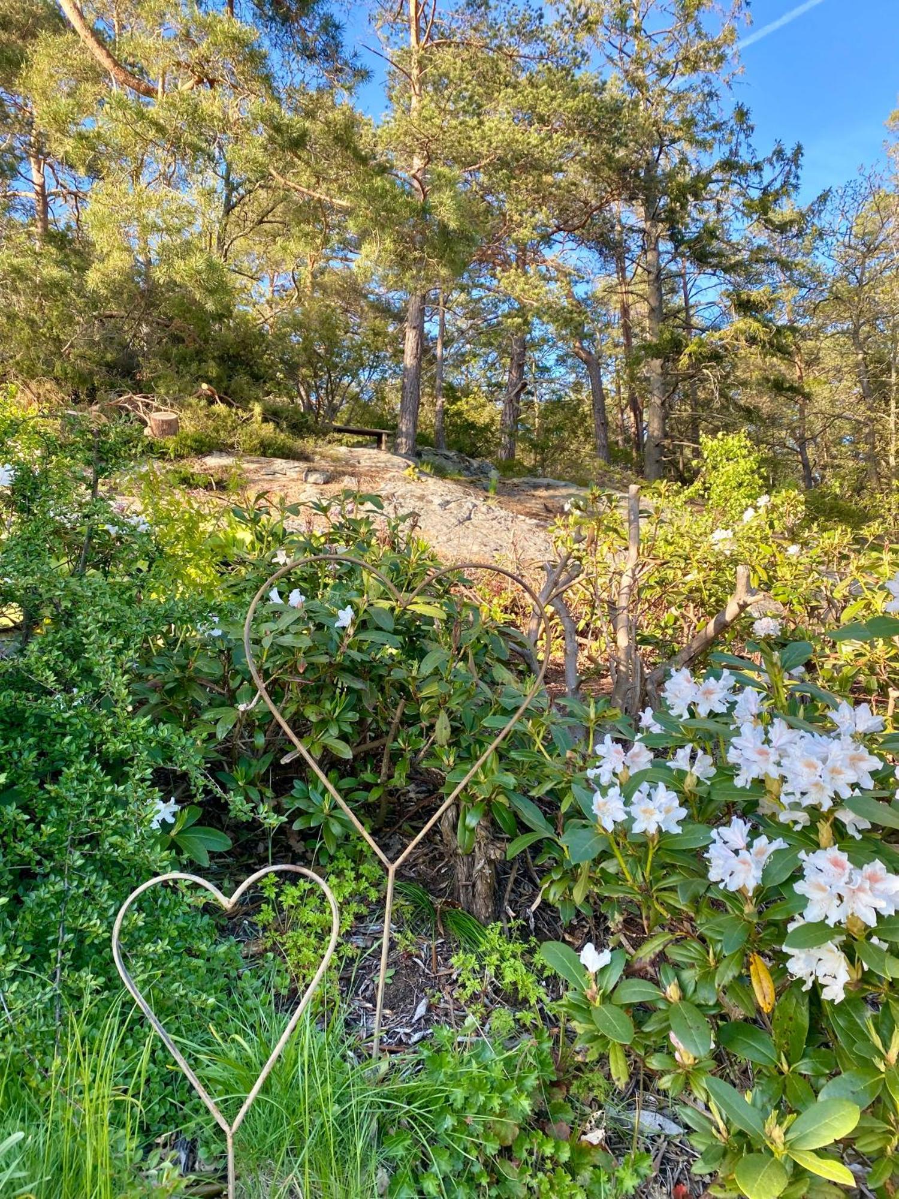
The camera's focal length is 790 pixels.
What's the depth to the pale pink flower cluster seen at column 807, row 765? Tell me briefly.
Looks like 93.2 cm.
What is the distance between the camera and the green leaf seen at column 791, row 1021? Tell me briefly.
96.0 cm.
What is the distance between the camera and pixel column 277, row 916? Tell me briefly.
134.8 cm, roughly.
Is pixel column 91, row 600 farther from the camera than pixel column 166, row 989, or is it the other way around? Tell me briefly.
Farther: pixel column 91, row 600
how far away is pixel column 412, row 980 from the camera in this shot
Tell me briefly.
Its depth is about 125.9 cm.
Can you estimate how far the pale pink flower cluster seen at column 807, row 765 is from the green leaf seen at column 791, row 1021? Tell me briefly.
32.0 cm or so.
